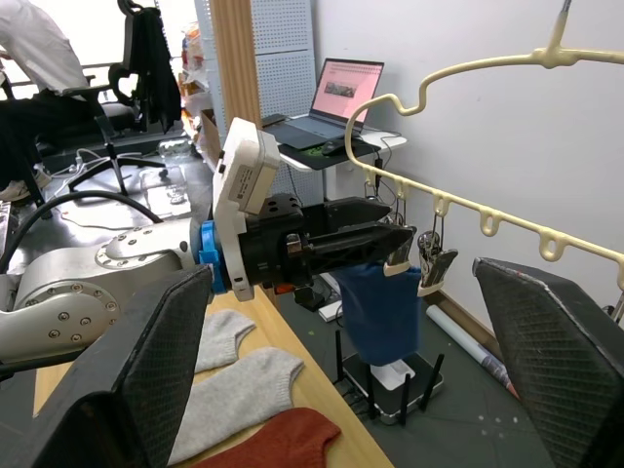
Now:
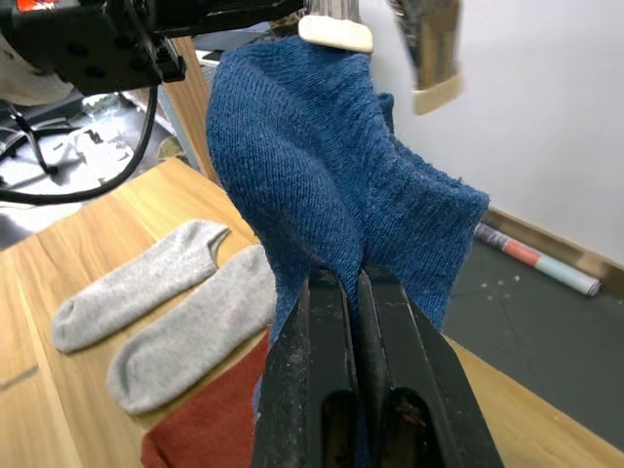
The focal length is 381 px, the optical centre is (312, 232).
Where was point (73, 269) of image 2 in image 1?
hidden
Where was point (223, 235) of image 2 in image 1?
[249, 329]
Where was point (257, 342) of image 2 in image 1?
[253, 434]
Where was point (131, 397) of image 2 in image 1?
hidden
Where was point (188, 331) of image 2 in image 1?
[202, 408]
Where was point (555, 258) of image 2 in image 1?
hidden
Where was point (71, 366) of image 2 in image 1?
hidden
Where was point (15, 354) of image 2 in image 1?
hidden
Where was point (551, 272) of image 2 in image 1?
hidden
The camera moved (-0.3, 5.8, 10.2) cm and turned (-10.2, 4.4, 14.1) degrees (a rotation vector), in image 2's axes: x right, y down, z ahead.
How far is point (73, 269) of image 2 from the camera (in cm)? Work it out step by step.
Same point in image 1: hidden, so can't triangulate
Depth ≈ 43.8 cm
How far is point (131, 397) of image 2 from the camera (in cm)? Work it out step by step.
Same point in image 1: hidden, so can't triangulate
Depth ≈ 29.9 cm
